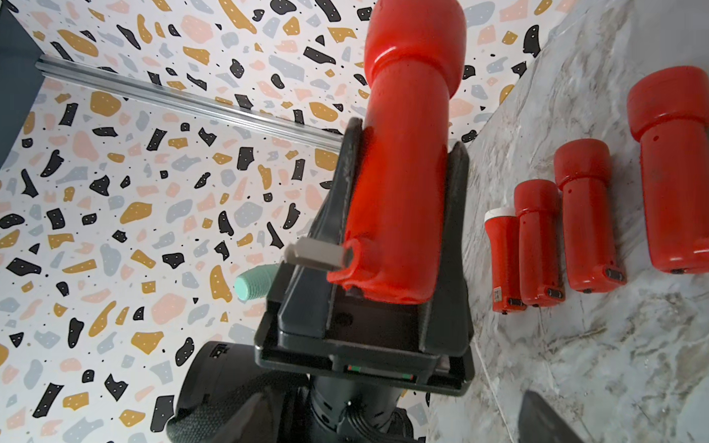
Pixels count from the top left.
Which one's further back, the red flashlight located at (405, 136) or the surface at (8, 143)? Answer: The surface at (8, 143) sits farther back.
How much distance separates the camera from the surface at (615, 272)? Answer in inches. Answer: Close to 9.3 inches.
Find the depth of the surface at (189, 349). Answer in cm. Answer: The depth is 71.7 centimeters.
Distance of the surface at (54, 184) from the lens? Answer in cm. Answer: I'd estimate 79.3 centimeters.
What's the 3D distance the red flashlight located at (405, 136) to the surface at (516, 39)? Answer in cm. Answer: Estimated: 50.1 centimeters.
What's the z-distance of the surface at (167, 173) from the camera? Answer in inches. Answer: 32.0 inches from the camera.
